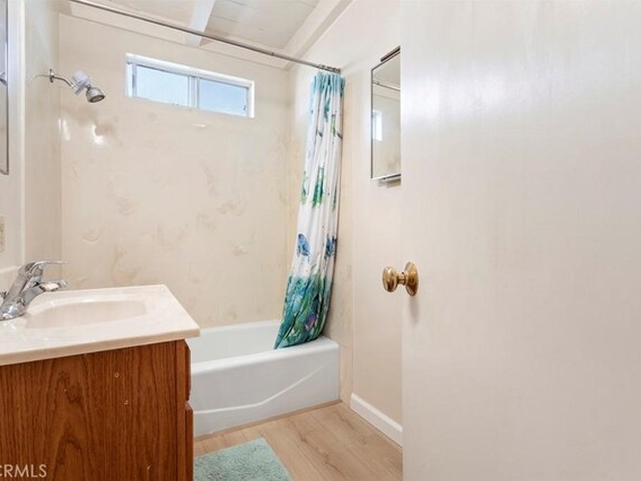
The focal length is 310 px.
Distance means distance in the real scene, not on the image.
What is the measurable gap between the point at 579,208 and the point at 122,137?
7.88 feet

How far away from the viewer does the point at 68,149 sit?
6.21 feet

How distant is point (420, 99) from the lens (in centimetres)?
71

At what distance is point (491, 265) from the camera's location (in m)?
0.54

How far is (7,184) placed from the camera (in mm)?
1066

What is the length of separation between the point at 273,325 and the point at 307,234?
0.92 m

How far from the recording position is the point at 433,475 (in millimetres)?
675

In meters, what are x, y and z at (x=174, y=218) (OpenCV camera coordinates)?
(-1.06, -0.16, 2.21)

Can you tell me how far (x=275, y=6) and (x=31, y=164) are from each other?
1.73 metres

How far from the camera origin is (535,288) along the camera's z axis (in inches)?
18.8

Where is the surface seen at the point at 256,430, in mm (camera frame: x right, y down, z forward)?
(-349, 1028, 1683)

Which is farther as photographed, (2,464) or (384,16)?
(384,16)

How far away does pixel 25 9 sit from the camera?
4.06 ft

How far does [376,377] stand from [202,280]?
4.61ft

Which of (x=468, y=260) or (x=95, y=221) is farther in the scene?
(x=95, y=221)

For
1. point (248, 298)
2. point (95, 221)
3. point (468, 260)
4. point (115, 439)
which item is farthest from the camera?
point (248, 298)

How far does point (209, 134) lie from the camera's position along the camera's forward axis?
90.8 inches

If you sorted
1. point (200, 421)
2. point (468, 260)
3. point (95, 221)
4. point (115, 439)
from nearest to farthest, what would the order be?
point (468, 260), point (115, 439), point (200, 421), point (95, 221)

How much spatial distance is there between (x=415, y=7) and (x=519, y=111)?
1.35 feet

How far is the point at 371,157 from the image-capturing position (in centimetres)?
177

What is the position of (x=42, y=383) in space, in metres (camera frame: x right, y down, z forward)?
(-0.60, 0.31, 0.65)

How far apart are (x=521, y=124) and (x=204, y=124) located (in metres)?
2.25

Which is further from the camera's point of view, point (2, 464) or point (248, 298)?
point (248, 298)
